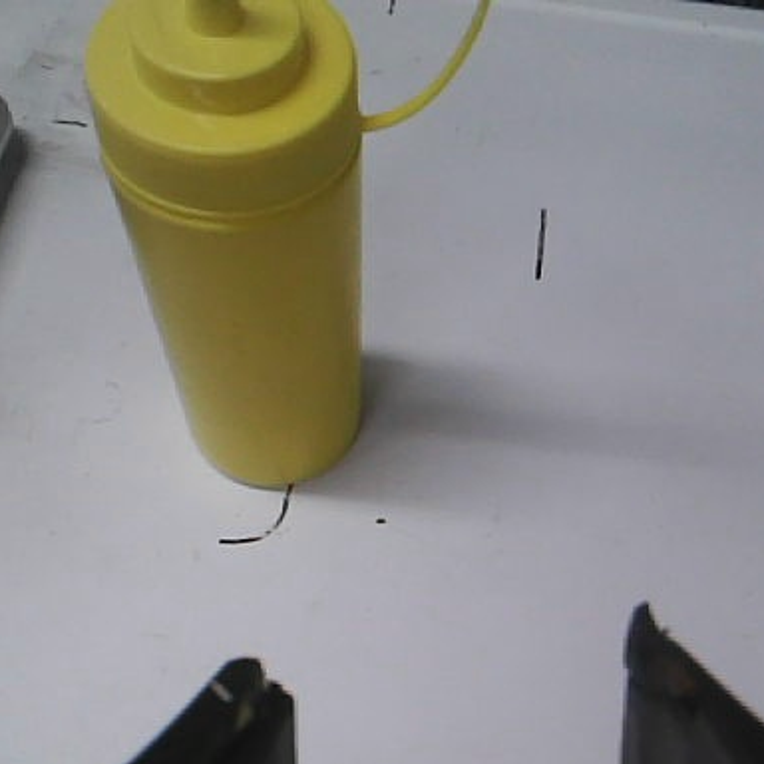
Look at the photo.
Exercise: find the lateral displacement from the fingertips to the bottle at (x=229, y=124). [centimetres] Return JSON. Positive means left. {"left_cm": 4.8}
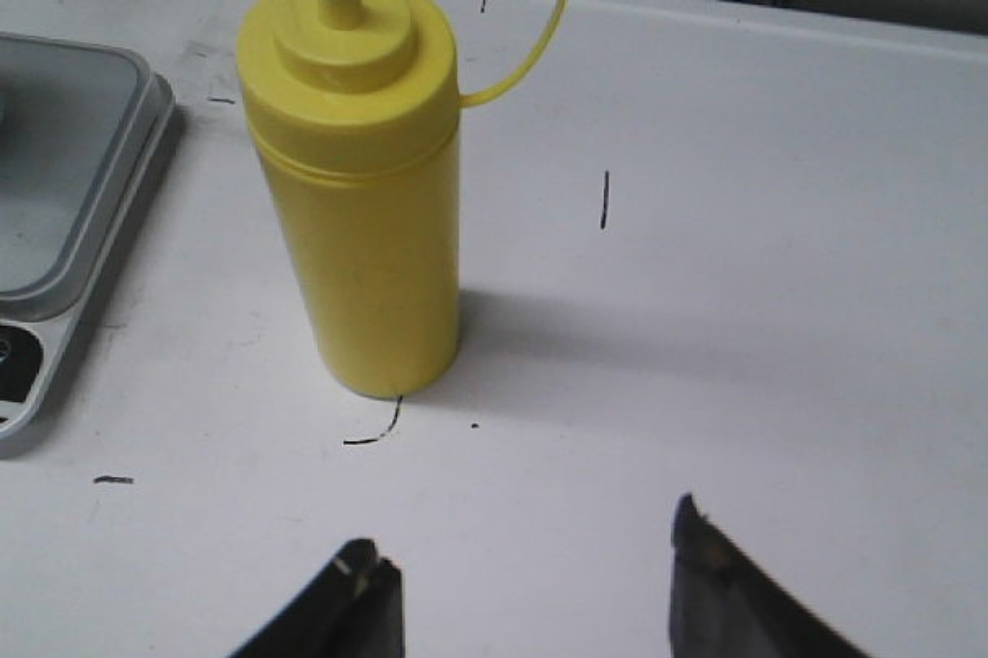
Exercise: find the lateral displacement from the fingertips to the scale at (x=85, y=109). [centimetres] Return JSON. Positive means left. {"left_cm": 20.1}
